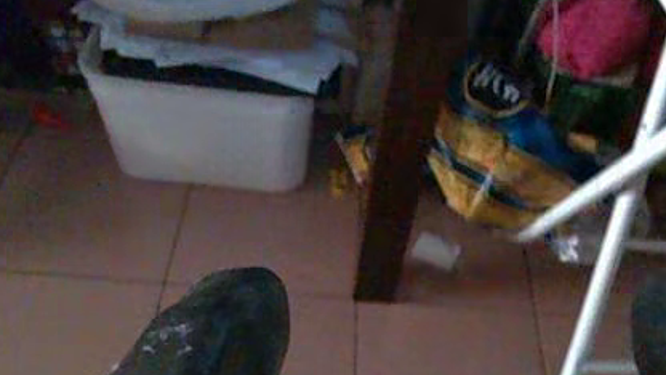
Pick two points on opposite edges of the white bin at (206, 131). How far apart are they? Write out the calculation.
Actual size ≈ 29.9 cm
Edges: (95, 97), (306, 163)
Size in pixels = √((306 - 95)² + (163 - 97)²) = 221 px
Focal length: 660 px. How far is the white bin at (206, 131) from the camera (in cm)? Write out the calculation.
Distance from the camera = focal length · actual size / size in pixels = 660 · 29.9 / 221 = 89.3 cm
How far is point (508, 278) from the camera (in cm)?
101.8
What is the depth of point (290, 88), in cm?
88.4
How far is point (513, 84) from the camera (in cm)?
94.8
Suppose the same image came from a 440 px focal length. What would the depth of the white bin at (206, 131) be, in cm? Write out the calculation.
Distance from the camera = focal length · actual size / size in pixels = 440 · 29.9 / 221 = 59.5 cm
